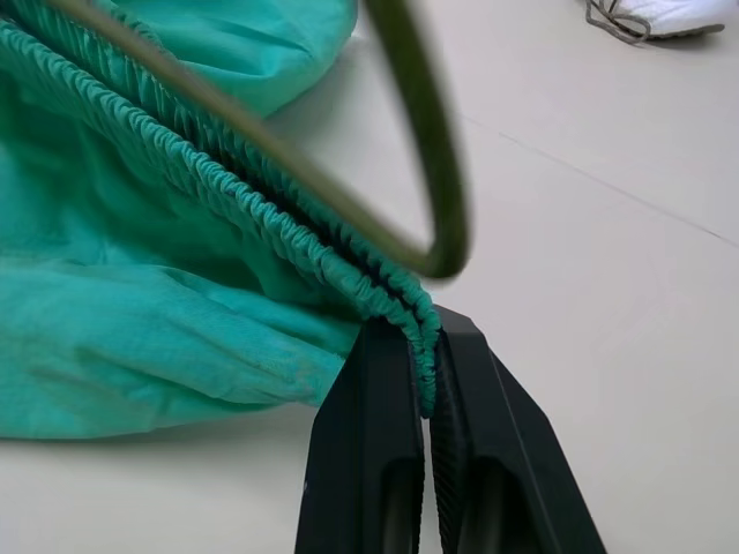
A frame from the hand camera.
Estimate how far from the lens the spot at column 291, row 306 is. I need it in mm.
106 millimetres
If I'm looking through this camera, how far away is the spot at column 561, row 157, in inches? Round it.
12 inches
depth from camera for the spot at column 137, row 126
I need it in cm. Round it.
8 centimetres
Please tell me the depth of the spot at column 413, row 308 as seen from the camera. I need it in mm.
77 millimetres
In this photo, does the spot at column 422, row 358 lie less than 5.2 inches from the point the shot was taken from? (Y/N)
Y
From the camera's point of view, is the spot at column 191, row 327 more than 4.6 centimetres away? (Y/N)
Y
